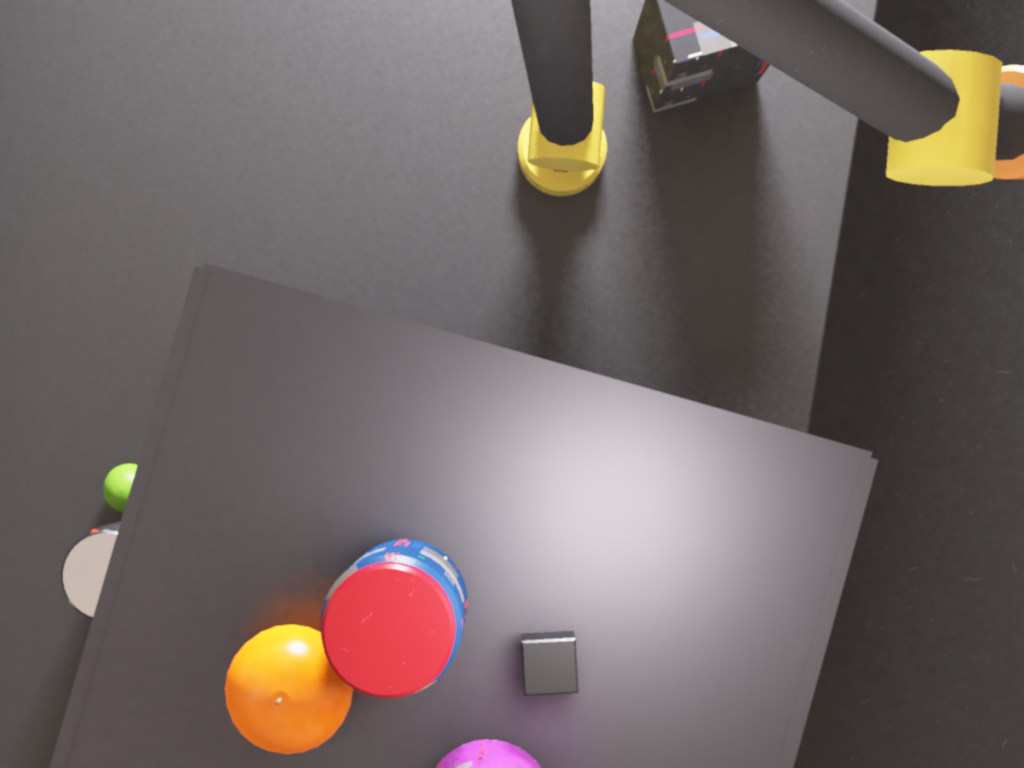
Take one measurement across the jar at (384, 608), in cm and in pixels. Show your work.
Actual size ≈ 7.1 cm
Edge pixels: (346, 570), (446, 669)
Apparent size = √((446 − 346)² + (669 − 570)²) = 141 px
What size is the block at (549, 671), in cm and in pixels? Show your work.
Actual size ≈ 3.4 cm
Edge pixels: (548, 632), (551, 693)
Apparent size = √((551 − 548)² + (693 − 632)²) = 61 px
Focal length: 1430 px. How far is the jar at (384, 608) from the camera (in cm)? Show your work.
Distance from the camera = focal length × actual size / apparent size = 1430 × 7.1 / 141 = 72.0 cm
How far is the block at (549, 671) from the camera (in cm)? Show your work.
Distance from the camera = focal length × actual size / apparent size = 1430 × 3.4 / 61 = 79.7 cm
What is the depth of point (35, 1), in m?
1.289
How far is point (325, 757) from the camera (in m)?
0.828
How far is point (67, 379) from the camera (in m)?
1.280
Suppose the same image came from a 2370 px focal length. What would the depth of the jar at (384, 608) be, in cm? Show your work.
Distance from the camera = focal length × actual size / apparent size = 2370 × 7.1 / 141 = 119.3 cm
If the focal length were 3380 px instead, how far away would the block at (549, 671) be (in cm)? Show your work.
Distance from the camera = focal length × actual size / apparent size = 3380 × 3.4 / 61 = 188.4 cm
